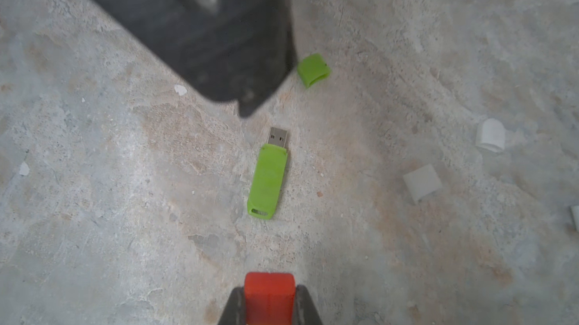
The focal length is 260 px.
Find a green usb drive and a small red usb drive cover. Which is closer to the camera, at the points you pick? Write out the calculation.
Green usb drive: pixel (269, 180), depth ~ 16.9 cm
Small red usb drive cover: pixel (269, 299), depth ~ 8.3 cm
Comparison: 8.3 < 16.9
Closer: small red usb drive cover
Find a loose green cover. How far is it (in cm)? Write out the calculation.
Position in the image: (312, 70)
Opposite edges: (299, 76), (325, 62)
Span in pixels = sqrt((325 - 299)**2 + (76 - 62)**2) = 30 px
Physical span ~ 2.2 cm
Depth = focal length * physical span / span in pixels = 260 * 2.2 / 30 = 19.1 cm
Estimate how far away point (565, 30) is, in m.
0.211
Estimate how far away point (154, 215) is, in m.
0.169
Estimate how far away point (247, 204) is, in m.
0.165
